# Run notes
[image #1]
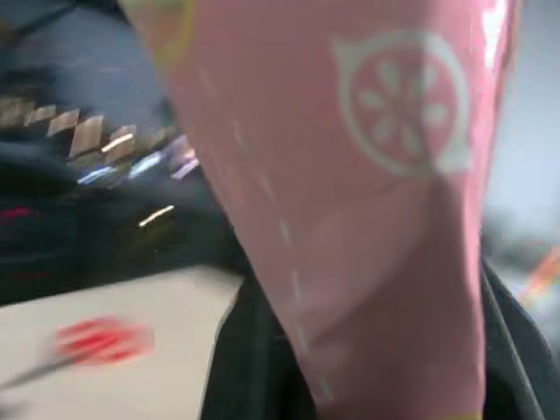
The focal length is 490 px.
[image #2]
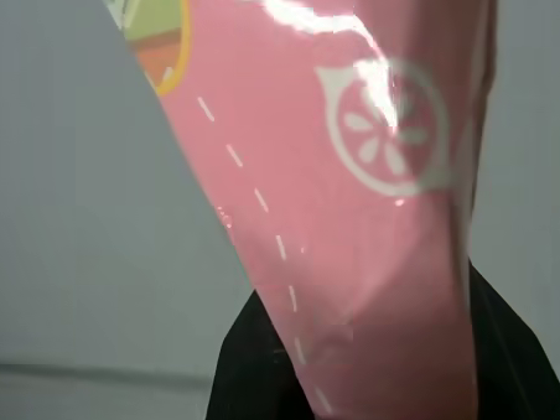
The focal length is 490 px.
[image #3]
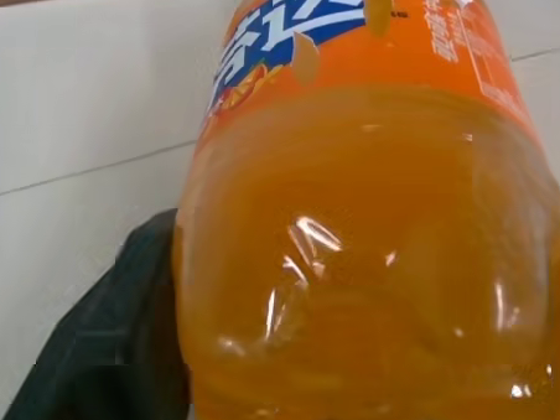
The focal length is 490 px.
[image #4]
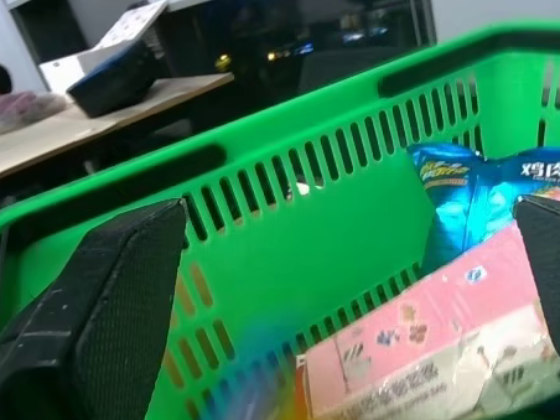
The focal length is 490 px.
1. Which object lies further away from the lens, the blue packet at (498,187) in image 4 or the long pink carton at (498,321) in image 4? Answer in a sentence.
For the blue packet at (498,187) in image 4 versus the long pink carton at (498,321) in image 4, the deeper object is the blue packet.
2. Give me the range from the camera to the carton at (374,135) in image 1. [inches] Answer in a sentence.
From the look of it, the carton at (374,135) in image 1 is 2.1 inches from the camera.
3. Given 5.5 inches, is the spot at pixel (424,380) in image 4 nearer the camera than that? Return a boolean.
False
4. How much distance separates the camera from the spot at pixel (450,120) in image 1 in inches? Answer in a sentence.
The spot at pixel (450,120) in image 1 is at a depth of 2.0 inches.
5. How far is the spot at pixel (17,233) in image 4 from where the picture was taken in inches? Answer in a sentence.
The spot at pixel (17,233) in image 4 appears at a camera distance of 9.8 inches.
